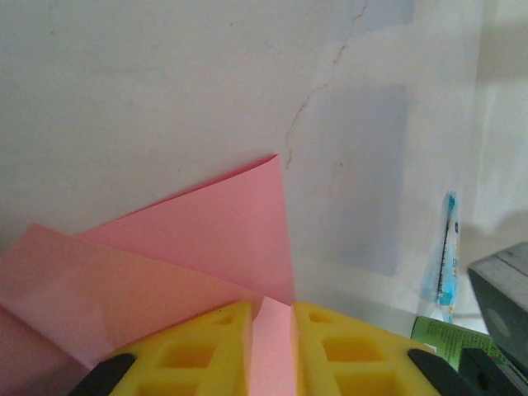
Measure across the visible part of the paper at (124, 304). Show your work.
Real size ≈ 2.1 cm
Opposite edges: (110, 352), (138, 257)
Apparent size = √((138 − 110)² + (352 − 257)²) = 99 px
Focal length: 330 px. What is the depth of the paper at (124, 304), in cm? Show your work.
Distance = focal length × real size ÷ apparent size = 330 × 2.1 ÷ 99 = 7.0 cm
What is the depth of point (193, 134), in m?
0.081
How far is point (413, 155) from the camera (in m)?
0.256
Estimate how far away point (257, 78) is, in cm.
9.8
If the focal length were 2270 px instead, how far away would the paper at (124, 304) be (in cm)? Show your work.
Distance = focal length × real size ÷ apparent size = 2270 × 2.1 ÷ 99 = 48.2 cm
